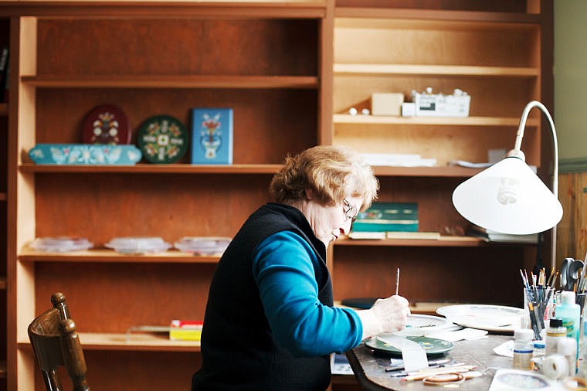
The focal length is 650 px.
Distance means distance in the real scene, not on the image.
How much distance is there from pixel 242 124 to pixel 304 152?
168 centimetres

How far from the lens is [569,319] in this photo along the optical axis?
1.66 m

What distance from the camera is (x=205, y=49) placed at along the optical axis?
3.54 meters

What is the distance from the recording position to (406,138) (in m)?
3.56

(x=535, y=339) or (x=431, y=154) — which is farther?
(x=431, y=154)

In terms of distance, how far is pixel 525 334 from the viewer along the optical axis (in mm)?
1660

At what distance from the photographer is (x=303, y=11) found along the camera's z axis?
10.6 ft

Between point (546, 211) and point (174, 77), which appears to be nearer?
point (546, 211)

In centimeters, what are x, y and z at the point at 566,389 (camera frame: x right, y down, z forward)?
(62, 44, 148)

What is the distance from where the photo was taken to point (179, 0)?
3.46 m

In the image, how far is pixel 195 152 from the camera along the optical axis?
11.3ft

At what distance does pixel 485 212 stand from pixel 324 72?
1555mm

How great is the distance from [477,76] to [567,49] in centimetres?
48

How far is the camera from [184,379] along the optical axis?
3.55 meters

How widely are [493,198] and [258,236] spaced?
2.26 feet

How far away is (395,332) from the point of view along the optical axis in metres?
2.02

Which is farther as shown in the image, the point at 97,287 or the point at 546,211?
the point at 97,287

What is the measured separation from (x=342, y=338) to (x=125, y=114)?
2352mm

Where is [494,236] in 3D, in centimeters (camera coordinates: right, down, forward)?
(100, 20, 324)

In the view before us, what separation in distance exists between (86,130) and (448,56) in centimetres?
199

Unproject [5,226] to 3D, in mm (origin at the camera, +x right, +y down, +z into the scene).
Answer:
(-1574, 171, 3574)
